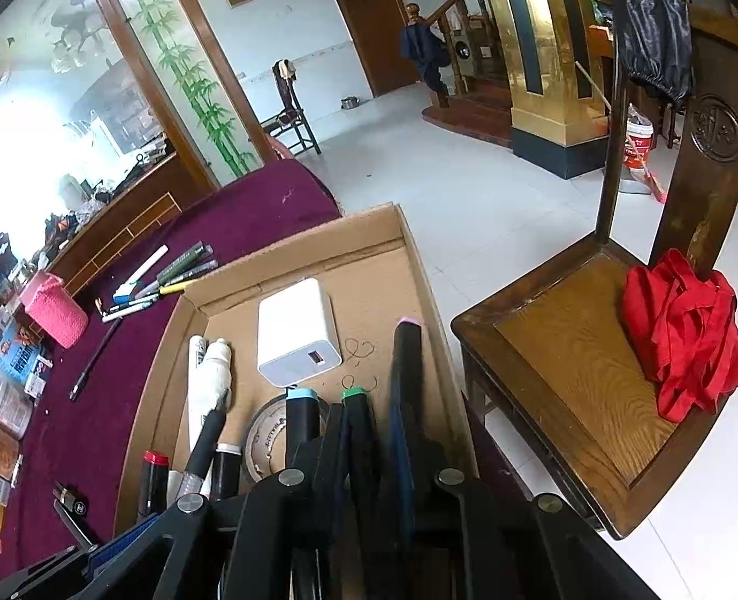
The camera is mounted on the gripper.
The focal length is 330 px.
<question>the depth at pixel (311,55)?</question>
<answer>3401mm</answer>
<question>Checking: how far is pixel (351,358) from my camera right now?</question>
<answer>191mm</answer>
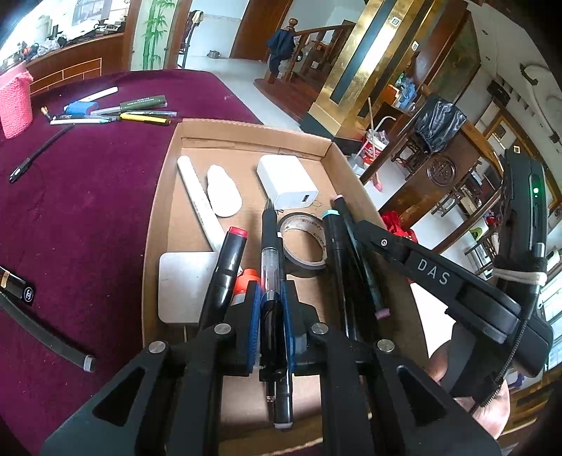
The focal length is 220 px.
<question>the depth at pixel (294,182)?</question>
<answer>208mm</answer>
<question>Checking: how far is pixel (279,69) from my camera right now?</question>
<answer>2630mm</answer>
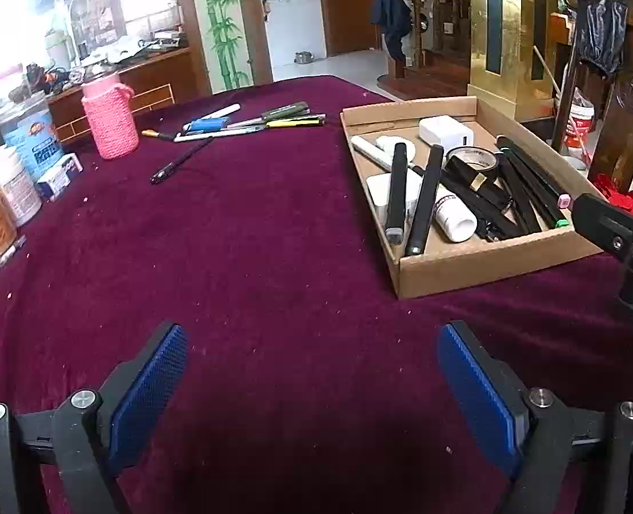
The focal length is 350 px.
<question>the depth at pixel (144,169)?</question>
<answer>463mm</answer>
<question>Checking: how far is pixel (303,194) from my camera right now?</question>
<answer>365mm</answer>
